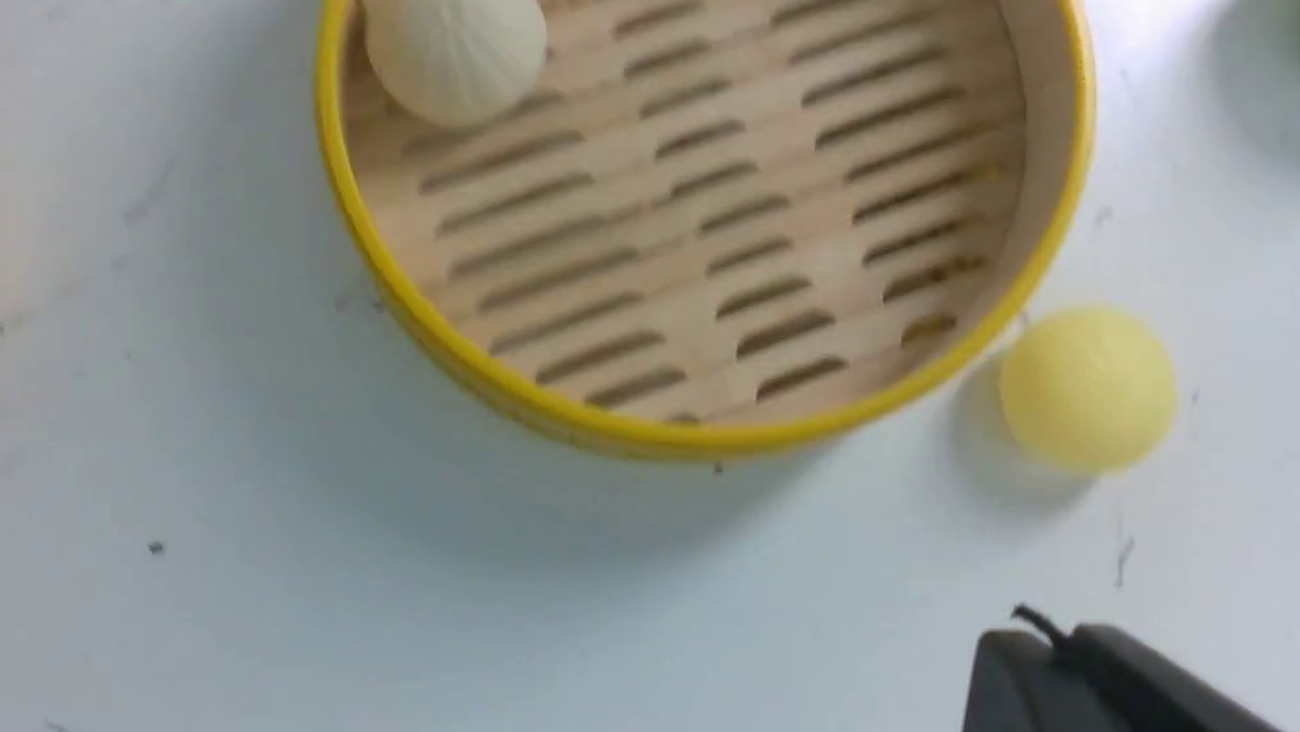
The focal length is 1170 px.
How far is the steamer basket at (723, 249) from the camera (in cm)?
33.4
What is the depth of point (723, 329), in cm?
36.3
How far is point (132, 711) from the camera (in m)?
0.364
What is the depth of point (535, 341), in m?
0.359
